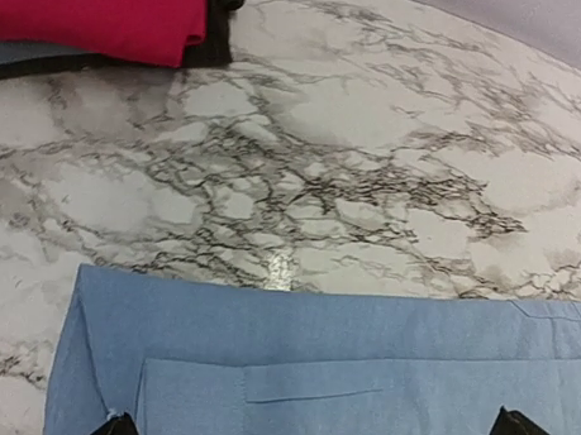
quick check: the point at x=570, y=46 or the point at x=23, y=404 closer to cam?

point at x=23, y=404

How far does the point at x=104, y=65 sit from the point at x=570, y=46? Answer in inches.

25.4

How far away does the point at x=375, y=344 sit from the point where this was shot? Answer in inches.

10.3

I'd like the distance from the camera to the point at x=420, y=221. Answer in inches.

12.7

Depth estimate for the point at x=82, y=86, please. Answer in inches.

12.4

